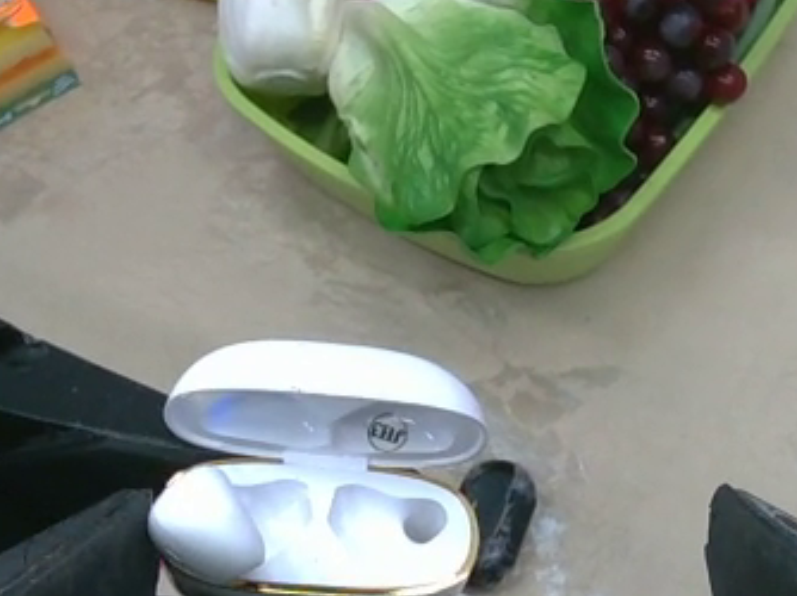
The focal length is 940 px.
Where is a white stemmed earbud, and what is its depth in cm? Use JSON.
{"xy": [201, 528], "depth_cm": 14.6}
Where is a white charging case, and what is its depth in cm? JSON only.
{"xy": [318, 513], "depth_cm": 15.6}
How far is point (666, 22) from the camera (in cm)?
45.0
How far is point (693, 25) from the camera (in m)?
0.45
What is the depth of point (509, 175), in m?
0.43
